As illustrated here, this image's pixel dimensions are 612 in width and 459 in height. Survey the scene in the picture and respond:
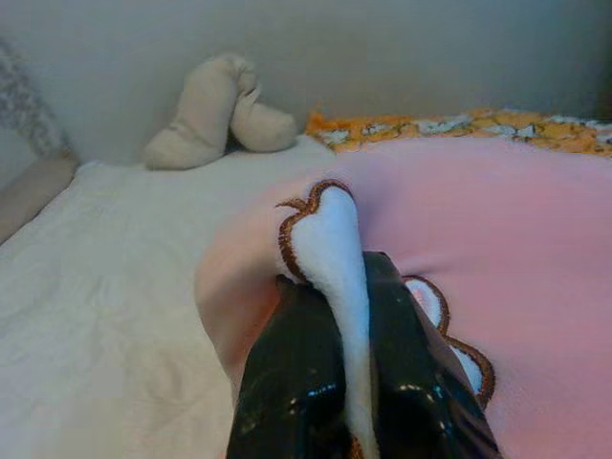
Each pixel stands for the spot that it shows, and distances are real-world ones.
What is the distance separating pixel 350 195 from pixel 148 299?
532mm

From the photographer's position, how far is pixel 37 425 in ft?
1.25

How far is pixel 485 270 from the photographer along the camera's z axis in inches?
4.55

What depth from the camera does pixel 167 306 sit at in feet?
1.77

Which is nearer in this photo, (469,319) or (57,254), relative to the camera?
(469,319)

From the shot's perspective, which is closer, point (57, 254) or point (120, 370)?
point (120, 370)

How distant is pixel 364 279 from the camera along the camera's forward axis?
7.1 cm

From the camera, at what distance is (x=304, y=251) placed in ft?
0.23

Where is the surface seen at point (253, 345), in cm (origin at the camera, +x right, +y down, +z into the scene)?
(-0.9, 1.8, 6.2)

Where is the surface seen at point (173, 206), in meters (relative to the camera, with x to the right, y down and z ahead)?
(-0.301, -0.053, 0.864)

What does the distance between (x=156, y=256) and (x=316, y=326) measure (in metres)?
0.67

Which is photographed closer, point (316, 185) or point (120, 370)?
point (316, 185)

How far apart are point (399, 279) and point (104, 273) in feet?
2.17

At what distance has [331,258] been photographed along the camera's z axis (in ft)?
0.23

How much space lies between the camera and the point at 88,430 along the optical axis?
37.1 cm

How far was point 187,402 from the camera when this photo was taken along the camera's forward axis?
39.2 cm

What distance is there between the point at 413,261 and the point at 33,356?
1.741ft

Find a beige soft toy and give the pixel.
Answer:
(215, 110)
